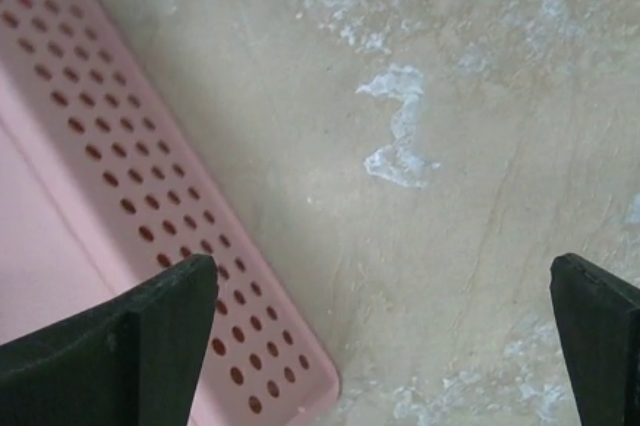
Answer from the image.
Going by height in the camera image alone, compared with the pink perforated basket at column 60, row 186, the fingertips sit lower.
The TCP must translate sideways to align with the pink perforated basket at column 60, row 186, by 14cm to the left.
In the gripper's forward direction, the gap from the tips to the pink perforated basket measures 7cm.
